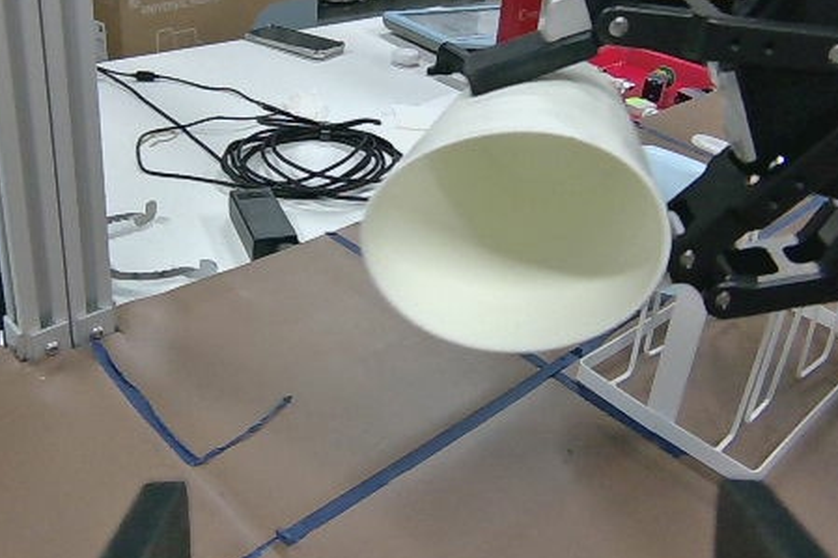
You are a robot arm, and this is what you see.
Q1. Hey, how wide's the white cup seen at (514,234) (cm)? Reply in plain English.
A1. The width across the white cup seen at (514,234) works out to 9.7 cm.

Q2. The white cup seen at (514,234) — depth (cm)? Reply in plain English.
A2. The estimated depth of the white cup seen at (514,234) from the camera is 29.4 cm.

